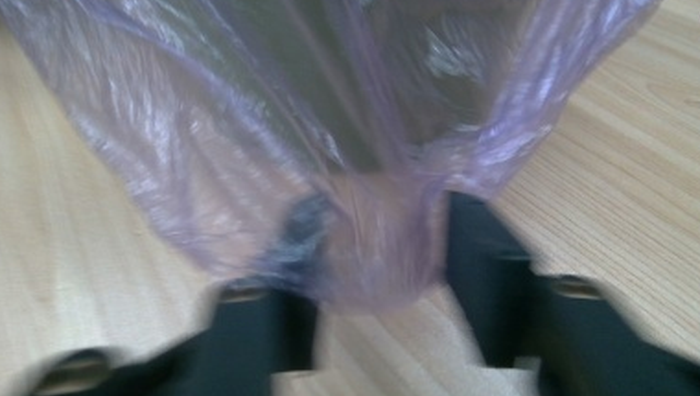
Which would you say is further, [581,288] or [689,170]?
[689,170]

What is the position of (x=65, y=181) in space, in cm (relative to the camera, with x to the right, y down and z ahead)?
(-13.3, -0.8, 18.7)

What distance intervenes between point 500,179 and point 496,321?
0.395 ft

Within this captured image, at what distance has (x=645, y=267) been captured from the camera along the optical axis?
6.02 inches

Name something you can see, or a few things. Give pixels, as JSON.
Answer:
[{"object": "hem", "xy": [378, 284]}]

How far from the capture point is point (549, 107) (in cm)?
20.5

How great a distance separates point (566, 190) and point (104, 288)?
195mm

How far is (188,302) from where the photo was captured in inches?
5.87

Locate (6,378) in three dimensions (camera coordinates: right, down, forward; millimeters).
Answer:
(-116, 61, 135)

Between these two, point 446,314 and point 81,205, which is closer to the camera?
point 446,314

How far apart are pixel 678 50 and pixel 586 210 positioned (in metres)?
0.148

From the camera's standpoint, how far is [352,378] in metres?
0.132

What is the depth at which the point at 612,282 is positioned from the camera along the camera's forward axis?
0.491ft

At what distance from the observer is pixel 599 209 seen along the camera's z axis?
17.0 centimetres

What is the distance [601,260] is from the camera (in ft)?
0.509

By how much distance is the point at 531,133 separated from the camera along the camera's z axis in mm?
196

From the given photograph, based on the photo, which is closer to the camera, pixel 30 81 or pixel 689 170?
pixel 689 170

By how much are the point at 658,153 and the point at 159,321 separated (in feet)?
0.750
